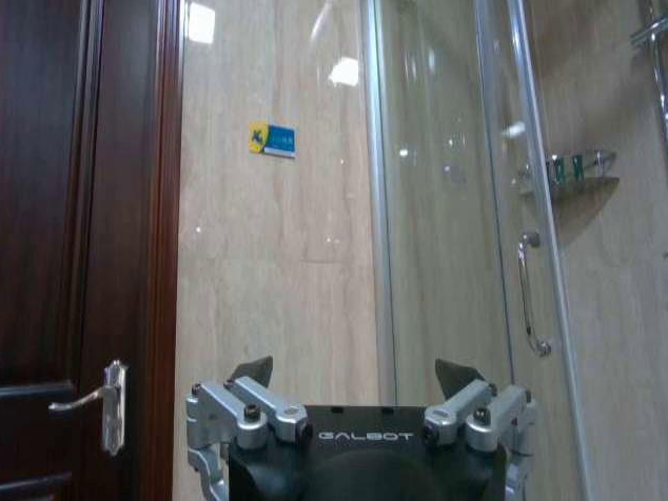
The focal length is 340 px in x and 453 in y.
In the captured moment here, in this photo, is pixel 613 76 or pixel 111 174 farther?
pixel 613 76

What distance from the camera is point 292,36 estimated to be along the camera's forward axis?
97.4cm

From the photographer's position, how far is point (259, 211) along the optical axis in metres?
0.886

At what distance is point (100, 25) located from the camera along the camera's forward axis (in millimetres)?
885

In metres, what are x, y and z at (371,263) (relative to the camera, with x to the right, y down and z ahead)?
(0.109, 0.028, 0.977)

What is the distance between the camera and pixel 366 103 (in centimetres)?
104.0

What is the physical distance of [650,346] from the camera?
102.4 centimetres

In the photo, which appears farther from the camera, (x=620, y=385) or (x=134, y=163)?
(x=620, y=385)

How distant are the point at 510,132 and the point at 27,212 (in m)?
1.058

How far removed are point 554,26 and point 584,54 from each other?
0.177 metres

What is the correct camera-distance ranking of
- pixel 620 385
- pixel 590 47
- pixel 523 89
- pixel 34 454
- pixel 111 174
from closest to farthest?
pixel 523 89 < pixel 34 454 < pixel 111 174 < pixel 620 385 < pixel 590 47

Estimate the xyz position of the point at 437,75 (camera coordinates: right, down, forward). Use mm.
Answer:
(278, -351, 909)

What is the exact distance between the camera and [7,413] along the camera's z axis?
2.322 feet

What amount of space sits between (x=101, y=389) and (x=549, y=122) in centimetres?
162.5

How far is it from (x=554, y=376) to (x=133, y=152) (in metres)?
1.006

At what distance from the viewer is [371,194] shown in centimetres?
101.1

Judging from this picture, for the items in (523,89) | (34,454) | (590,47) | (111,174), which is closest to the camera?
(523,89)

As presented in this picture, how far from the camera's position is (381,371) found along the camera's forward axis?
942 millimetres

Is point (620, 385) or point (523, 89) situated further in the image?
point (620, 385)

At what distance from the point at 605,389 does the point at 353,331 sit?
889mm

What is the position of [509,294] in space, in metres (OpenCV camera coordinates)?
(0.350, 0.065, 0.672)

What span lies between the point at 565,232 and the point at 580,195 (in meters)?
0.120

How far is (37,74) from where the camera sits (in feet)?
2.696
